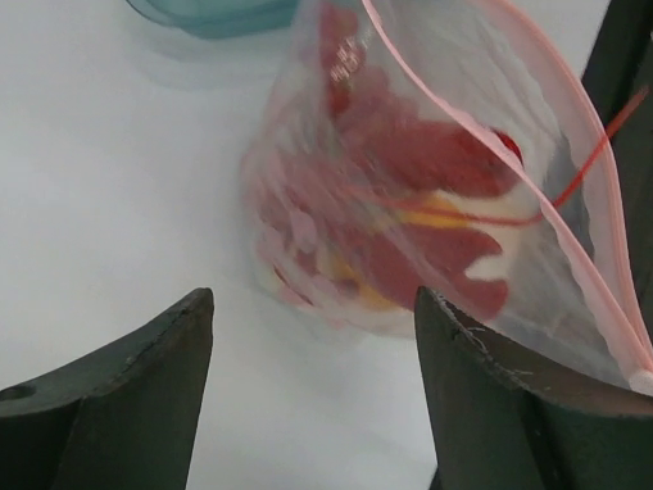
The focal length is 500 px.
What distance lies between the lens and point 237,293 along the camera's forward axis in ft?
1.485

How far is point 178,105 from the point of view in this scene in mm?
498

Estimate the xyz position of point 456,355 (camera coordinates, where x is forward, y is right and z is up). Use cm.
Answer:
(11.0, 2.8, -2.4)

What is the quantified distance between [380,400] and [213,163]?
0.873ft

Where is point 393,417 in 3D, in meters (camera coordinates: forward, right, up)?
(0.416, 0.055, -0.143)

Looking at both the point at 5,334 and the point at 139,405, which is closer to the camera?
the point at 139,405

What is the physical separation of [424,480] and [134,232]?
0.340 m

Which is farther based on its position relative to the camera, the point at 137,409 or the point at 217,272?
the point at 217,272

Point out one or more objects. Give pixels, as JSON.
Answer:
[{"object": "bag", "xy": [418, 175]}]

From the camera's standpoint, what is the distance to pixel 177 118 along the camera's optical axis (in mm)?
495

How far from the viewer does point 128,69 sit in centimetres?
51.4

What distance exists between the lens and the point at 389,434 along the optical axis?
41.4cm

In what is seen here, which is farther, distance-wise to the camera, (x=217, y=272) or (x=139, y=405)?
(x=217, y=272)

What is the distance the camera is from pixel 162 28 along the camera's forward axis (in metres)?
0.517

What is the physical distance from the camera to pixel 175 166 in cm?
48.6

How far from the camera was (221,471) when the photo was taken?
0.426 metres

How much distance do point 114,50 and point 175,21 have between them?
5.01 inches
